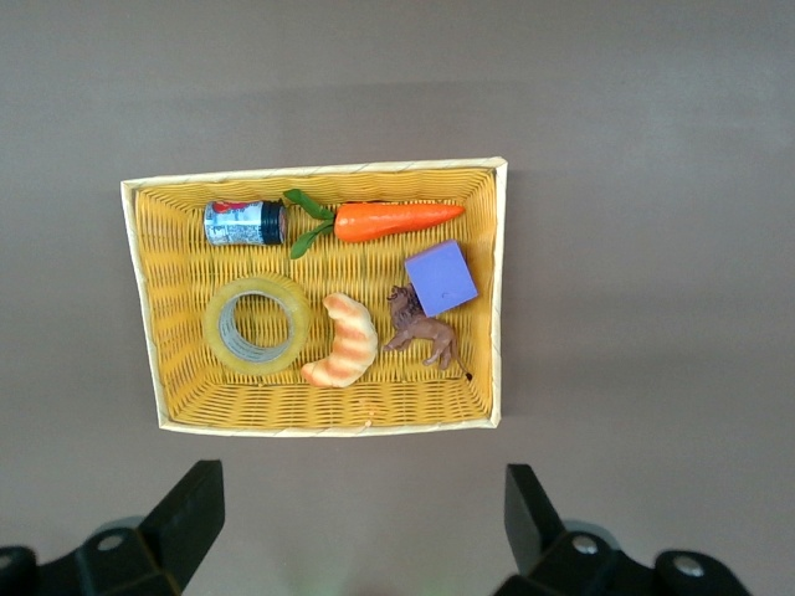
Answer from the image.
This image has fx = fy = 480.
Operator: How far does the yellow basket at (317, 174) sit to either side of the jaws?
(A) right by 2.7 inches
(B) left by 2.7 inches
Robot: (B)
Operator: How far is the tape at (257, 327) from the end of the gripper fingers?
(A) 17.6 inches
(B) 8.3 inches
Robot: (A)
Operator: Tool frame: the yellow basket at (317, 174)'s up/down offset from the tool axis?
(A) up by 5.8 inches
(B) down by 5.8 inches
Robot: (A)
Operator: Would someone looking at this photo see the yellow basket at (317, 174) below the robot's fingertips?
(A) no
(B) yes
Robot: (A)
